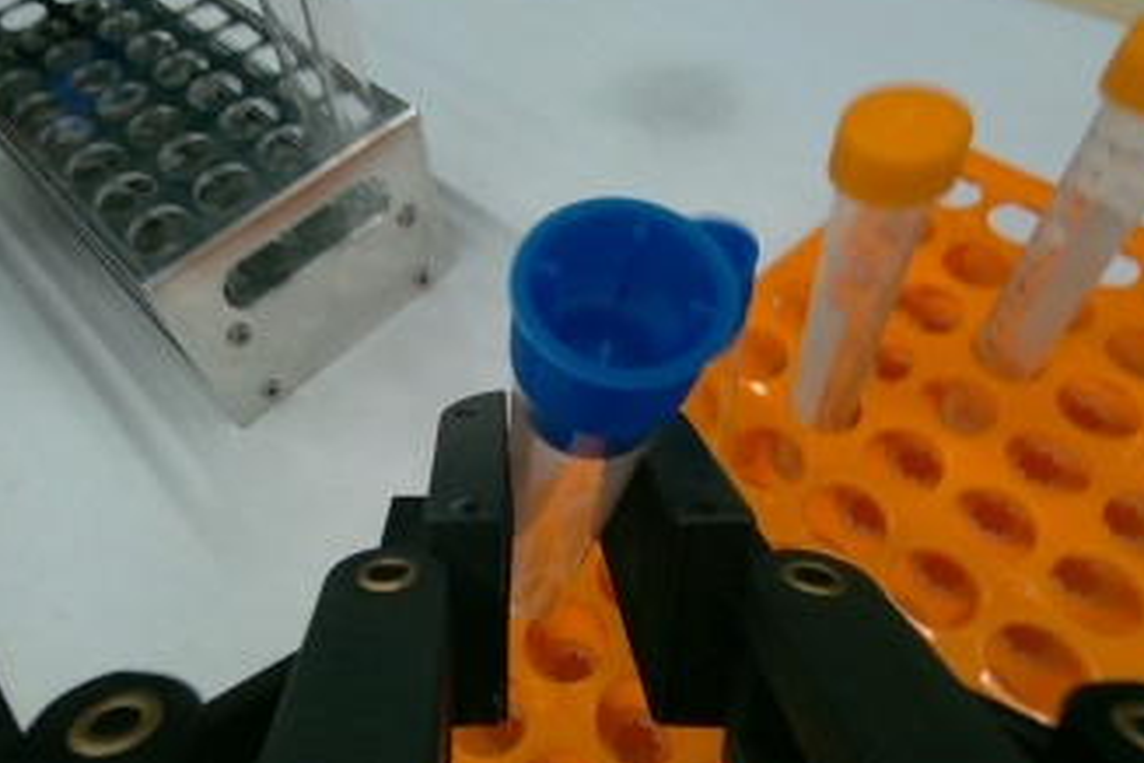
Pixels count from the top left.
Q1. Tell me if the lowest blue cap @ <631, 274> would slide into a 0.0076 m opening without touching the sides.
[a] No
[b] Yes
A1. [a]

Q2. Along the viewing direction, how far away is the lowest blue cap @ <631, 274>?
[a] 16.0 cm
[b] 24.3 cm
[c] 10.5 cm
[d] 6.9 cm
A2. [d]

